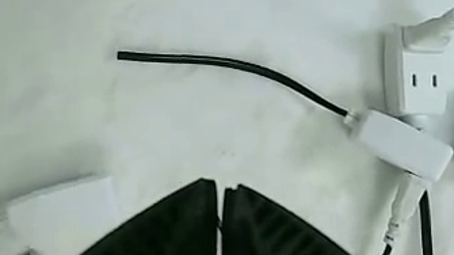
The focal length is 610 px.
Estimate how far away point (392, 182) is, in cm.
34.8
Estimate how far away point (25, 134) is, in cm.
31.9
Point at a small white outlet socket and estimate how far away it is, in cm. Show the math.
Position in the image: (416, 91)
Edge pixels: (386, 71), (444, 69)
Span in the image = sqrt((444 - 386)**2 + (71 - 69)**2) = 58 px
True span ~ 3.2 cm
Distance from the camera = focal length * true span / span in the image = 610 * 3.2 / 58 = 33.7 cm
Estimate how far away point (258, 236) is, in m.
0.12
